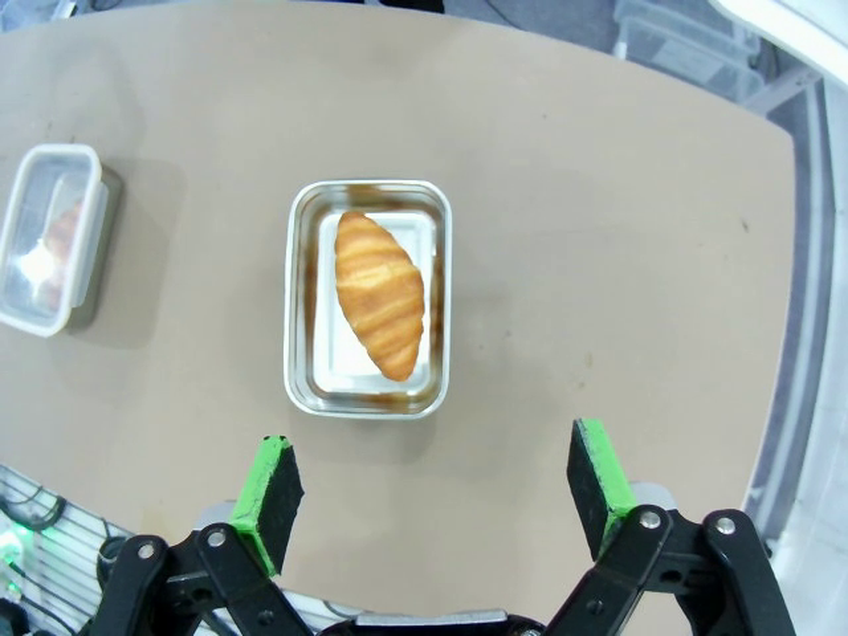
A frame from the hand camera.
> How long does the croissant measure from end to end?
Options: 210 mm | 118 mm | 66 mm
118 mm
